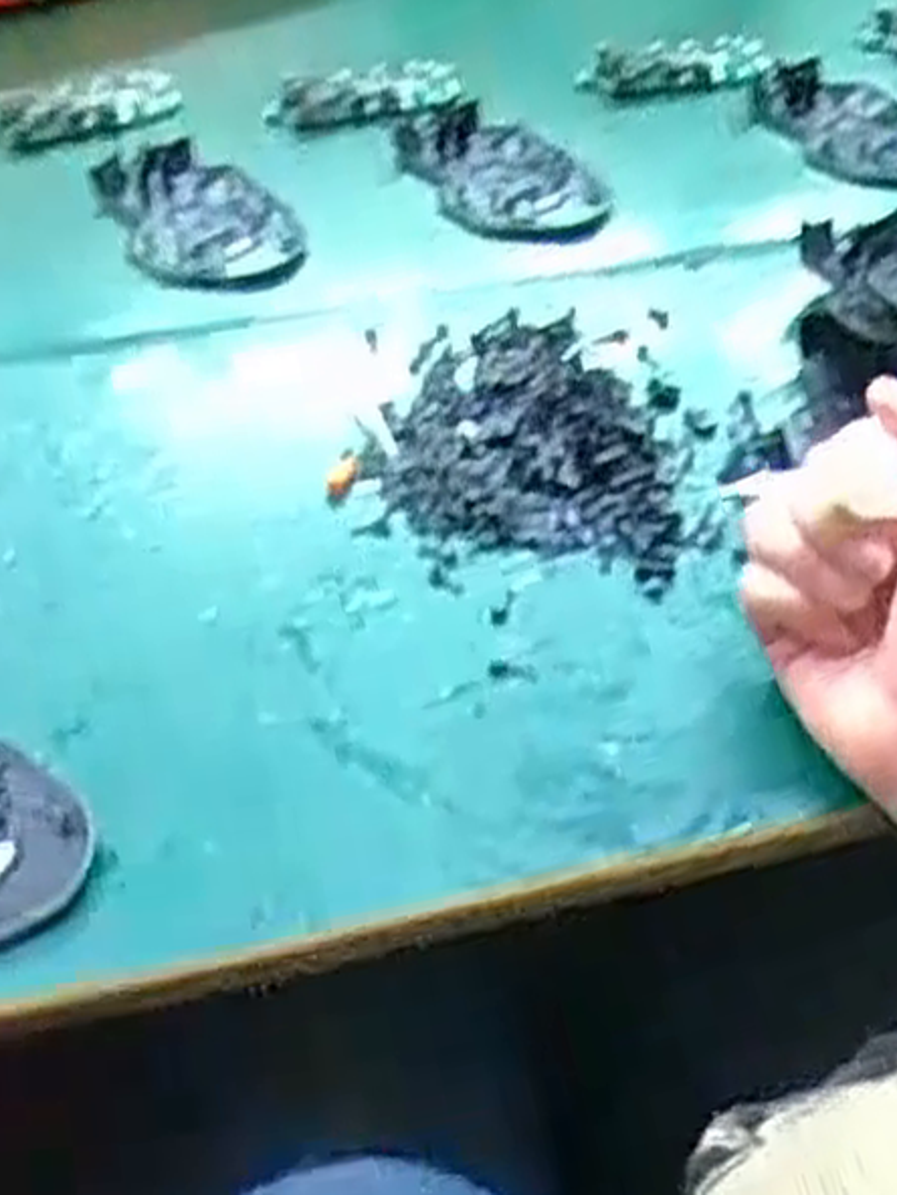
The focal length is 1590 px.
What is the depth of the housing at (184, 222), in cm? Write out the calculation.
Endpoints: (97, 164), (287, 278)
True size ~ 9.9 cm
Apparent size = sqrt((287 - 97)**2 + (278 - 164)**2) = 222 px
Distance = focal length * true size / apparent size = 1590 * 9.9 / 222 = 70.9 cm
